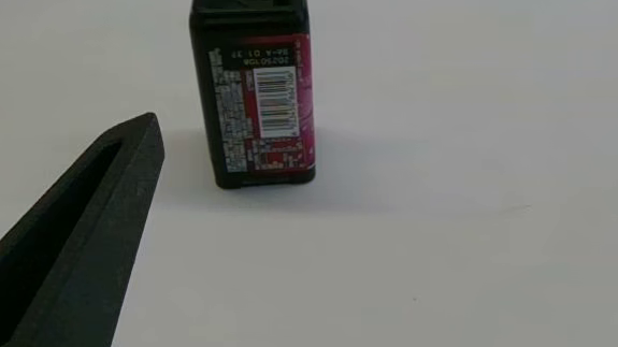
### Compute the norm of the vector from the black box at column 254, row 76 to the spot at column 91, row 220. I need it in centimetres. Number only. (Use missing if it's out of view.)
16.3

